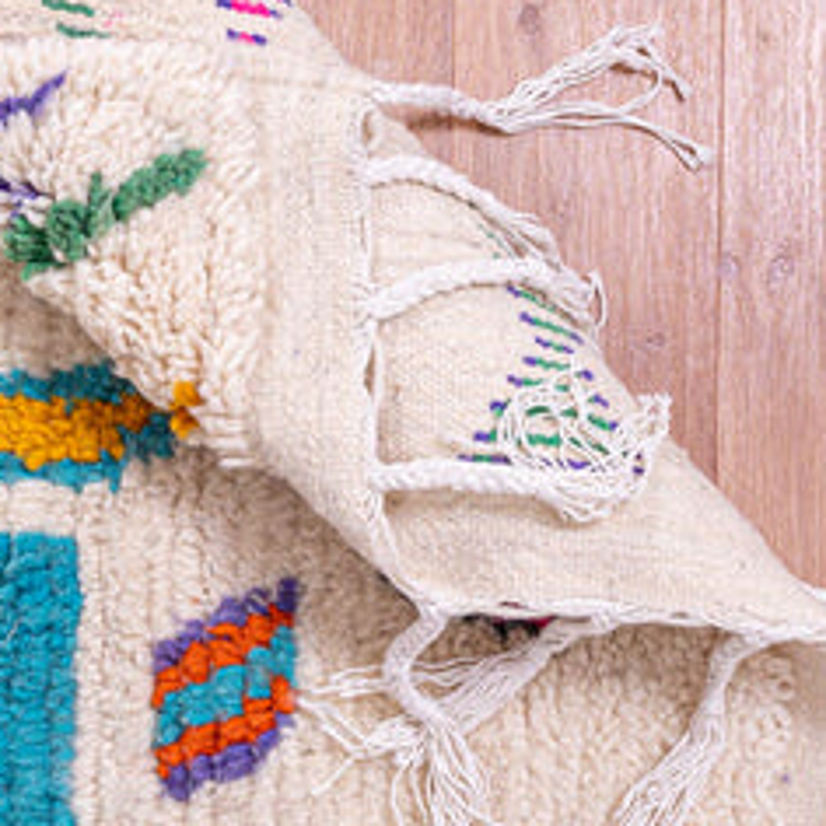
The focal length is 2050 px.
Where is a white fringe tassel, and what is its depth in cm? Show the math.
Pixel: (561, 96)
Opposite edges: (372, 99), (684, 92)
Size in pixels = √((684 − 372)² + (99 − 92)²) = 312 px
Real size ≈ 11.0 cm
Distance from the camera = focal length × real size ÷ size in pixels = 2050 × 11.0 ÷ 312 = 72.3 cm
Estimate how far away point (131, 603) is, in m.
0.67
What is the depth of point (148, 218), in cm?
61.9
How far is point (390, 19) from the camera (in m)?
0.72
